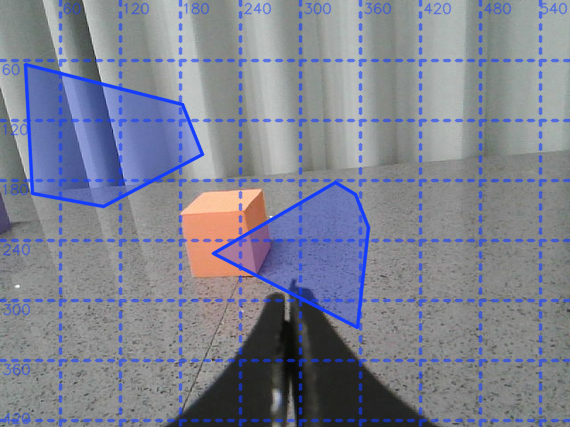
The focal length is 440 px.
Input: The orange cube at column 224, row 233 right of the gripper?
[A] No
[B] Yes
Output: [A]
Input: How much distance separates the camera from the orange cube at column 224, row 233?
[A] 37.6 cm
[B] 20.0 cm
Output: [A]
